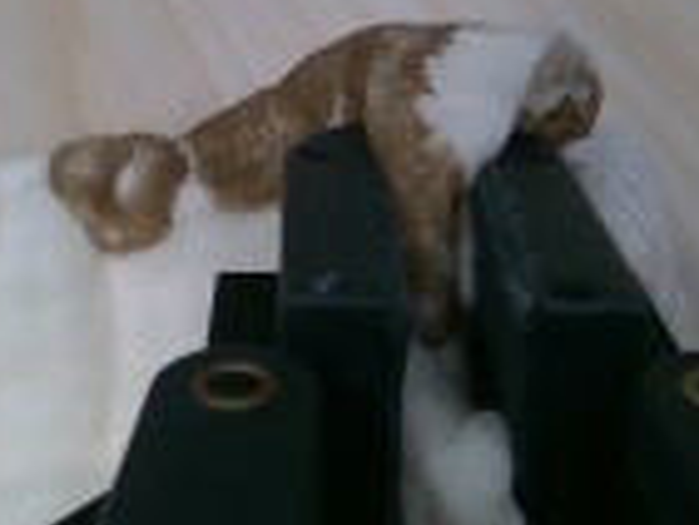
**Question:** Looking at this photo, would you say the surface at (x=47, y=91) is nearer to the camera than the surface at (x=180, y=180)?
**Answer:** no

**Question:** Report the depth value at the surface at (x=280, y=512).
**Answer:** around 0.060 metres

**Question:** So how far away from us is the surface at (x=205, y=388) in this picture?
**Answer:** around 0.071 metres

